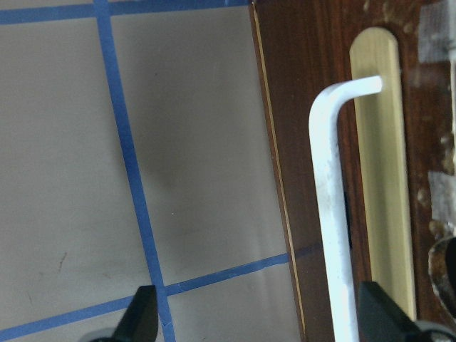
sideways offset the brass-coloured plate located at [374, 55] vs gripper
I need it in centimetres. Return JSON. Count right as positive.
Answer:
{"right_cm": 5.1}
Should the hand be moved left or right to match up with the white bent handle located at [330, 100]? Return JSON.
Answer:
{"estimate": "right"}
